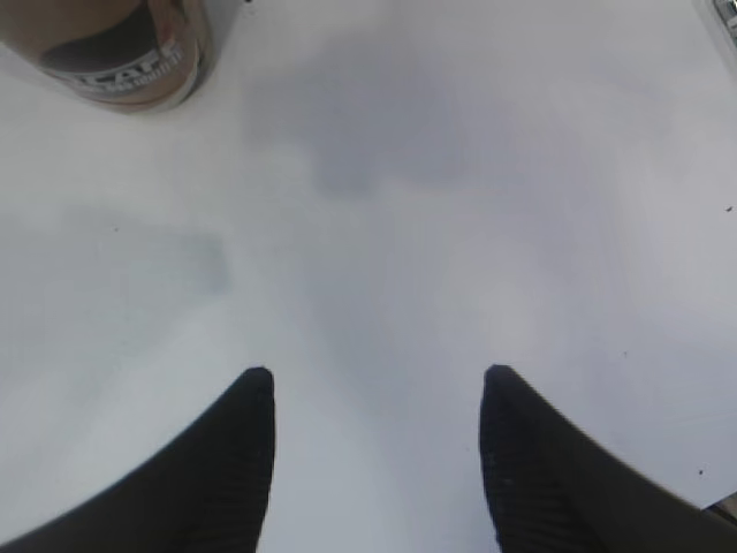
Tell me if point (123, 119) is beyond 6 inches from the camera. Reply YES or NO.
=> YES.
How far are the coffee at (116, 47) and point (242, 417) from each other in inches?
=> 4.3 inches or so.
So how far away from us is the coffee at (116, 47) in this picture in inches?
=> 5.9 inches, roughly.
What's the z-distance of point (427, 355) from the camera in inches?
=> Looks like 9.7 inches.
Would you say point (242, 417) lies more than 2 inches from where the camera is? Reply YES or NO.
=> YES.
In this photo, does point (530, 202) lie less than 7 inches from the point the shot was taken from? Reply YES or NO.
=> NO.
